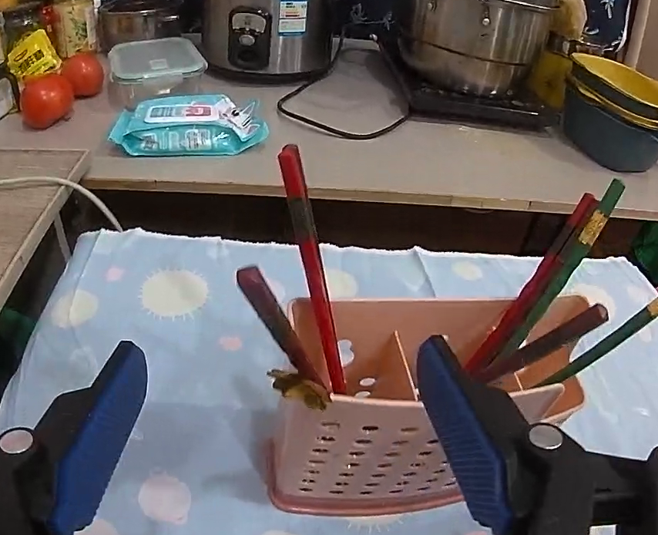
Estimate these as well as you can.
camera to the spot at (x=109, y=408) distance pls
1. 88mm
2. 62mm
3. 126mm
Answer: 1
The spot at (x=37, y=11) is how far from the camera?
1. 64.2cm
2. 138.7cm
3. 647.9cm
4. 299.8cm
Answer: 1
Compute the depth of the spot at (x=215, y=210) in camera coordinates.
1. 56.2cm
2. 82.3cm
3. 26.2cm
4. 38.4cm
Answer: 1
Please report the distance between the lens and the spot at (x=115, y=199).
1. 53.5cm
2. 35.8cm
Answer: 1
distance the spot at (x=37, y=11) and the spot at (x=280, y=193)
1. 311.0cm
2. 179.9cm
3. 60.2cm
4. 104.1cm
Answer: 3
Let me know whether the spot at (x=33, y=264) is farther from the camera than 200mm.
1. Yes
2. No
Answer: 1
